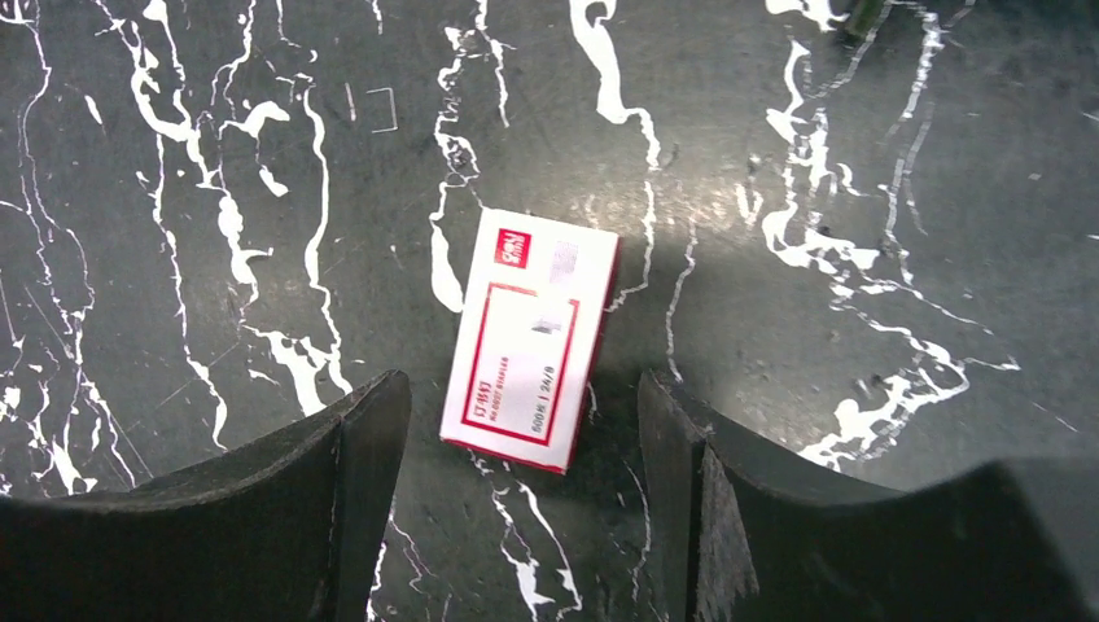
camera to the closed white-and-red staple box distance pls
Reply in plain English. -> The closed white-and-red staple box sits about 16.0 centimeters away.
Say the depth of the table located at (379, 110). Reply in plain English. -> I'd estimate 17.1 centimeters.
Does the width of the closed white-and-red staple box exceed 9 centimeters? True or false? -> false
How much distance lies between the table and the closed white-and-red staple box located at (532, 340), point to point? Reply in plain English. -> Close to 8.5 centimeters.
